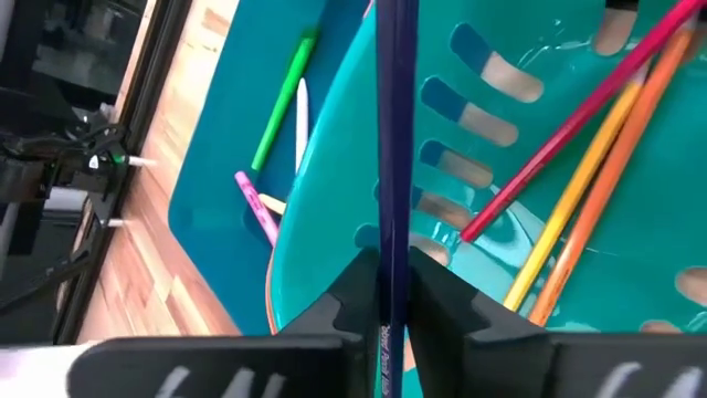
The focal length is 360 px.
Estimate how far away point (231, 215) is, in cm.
34.1
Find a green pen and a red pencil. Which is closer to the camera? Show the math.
Green pen: at (295, 71), depth ≈ 31.2 cm
Red pencil: at (649, 42), depth ≈ 15.2 cm
Comparison: 15.2 < 31.2
Closer to the camera: red pencil
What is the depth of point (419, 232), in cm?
22.0
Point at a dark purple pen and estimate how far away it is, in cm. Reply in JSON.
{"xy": [396, 231], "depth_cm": 8.2}
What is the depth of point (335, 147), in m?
0.152
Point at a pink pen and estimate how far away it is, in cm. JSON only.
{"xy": [261, 211], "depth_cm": 30.9}
